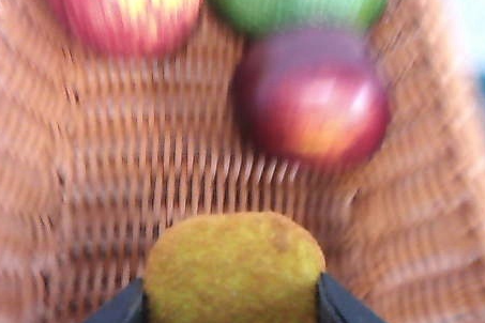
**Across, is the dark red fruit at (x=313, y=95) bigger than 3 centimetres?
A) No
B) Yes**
B) Yes

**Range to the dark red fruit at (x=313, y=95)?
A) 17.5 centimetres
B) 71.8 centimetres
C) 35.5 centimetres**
A) 17.5 centimetres

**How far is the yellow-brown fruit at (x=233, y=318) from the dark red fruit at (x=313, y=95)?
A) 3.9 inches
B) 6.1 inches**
A) 3.9 inches

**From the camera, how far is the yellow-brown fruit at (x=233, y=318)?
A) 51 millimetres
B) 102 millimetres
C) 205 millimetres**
B) 102 millimetres

